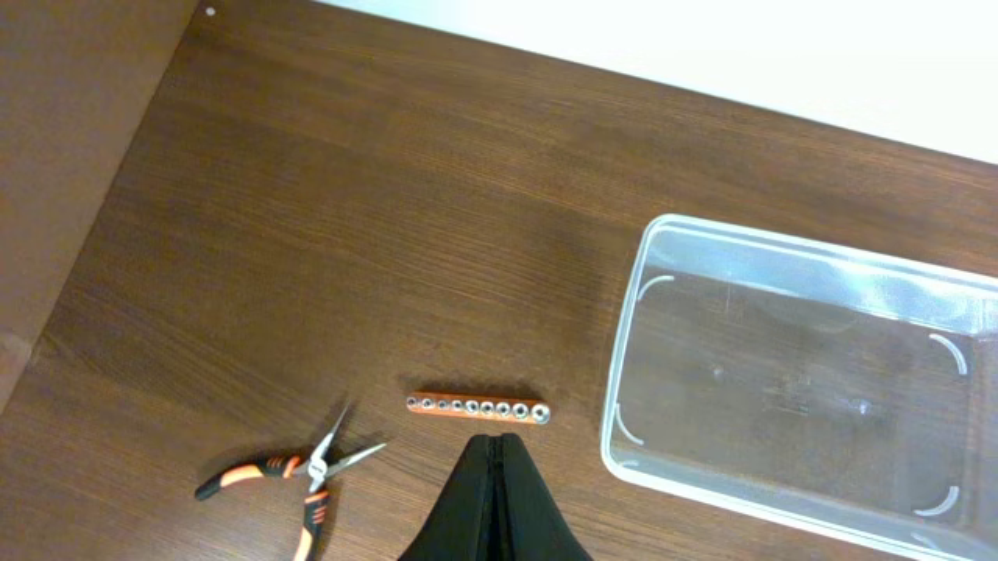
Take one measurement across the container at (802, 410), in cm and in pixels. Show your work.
True span ≈ 23.9 cm
Opposite edges: (791, 525), (846, 249)
Apparent span = √((846 − 791)² + (525 − 249)²) = 281 px
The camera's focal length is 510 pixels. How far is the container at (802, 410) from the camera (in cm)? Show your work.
Distance from the camera = focal length × true span / apparent span = 510 × 23.9 / 281 = 43.4 cm
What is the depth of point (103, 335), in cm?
47.3
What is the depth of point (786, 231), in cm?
45.2
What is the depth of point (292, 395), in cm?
45.0
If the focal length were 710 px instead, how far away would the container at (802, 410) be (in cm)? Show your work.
Distance from the camera = focal length × true span / apparent span = 710 × 23.9 / 281 = 60.4 cm
